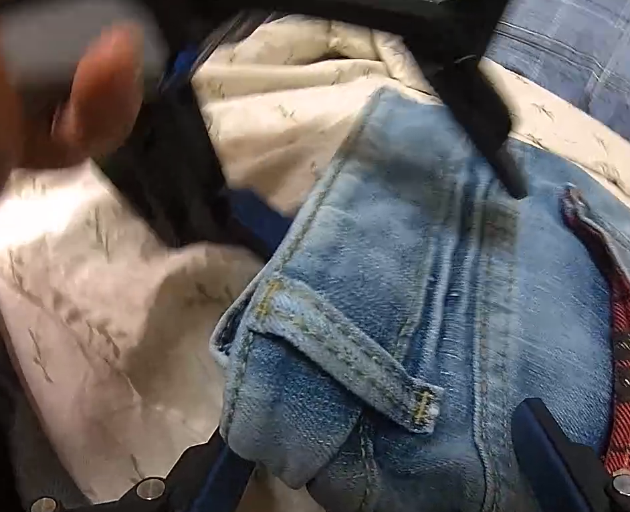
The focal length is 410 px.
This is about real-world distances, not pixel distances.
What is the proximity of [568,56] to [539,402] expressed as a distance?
1.511 feet

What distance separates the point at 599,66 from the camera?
36.0 cm

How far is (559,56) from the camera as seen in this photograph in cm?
38.1

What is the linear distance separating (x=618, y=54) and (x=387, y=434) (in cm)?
50.1

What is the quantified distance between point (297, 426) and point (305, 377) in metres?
0.011

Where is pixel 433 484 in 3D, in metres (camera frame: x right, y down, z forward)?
(0.027, 0.054, 0.085)

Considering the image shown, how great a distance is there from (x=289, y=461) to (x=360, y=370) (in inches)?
1.03

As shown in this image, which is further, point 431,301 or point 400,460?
point 431,301

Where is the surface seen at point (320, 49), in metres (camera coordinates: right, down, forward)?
(-0.002, -0.196, 0.360)

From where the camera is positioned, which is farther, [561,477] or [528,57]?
[528,57]

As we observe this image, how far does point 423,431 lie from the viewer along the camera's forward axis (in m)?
0.088

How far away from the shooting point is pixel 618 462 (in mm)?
85

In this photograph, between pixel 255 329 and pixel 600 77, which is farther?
pixel 600 77

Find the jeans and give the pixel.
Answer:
[447, 371]

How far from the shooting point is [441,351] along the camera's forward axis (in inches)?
3.94

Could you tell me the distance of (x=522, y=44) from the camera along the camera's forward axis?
0.400 m

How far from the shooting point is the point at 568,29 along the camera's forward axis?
370mm

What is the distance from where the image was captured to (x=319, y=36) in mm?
359
